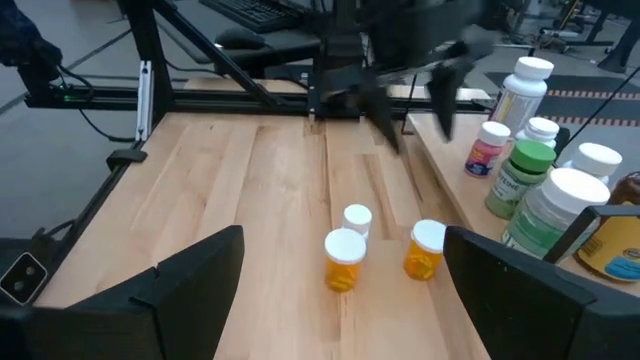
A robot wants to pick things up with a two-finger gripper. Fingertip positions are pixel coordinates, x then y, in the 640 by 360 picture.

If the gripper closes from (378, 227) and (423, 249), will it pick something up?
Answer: No

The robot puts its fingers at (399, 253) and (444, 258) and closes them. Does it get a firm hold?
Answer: Yes

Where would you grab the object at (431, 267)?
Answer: [[399, 240], [447, 261]]

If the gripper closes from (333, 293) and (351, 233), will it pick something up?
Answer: Yes

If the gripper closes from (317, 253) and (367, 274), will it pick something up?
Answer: Yes

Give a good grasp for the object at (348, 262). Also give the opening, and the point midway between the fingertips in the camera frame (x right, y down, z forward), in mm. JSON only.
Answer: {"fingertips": [[315, 255], [370, 266]], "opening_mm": 64, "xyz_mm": [29, 90, 372]}

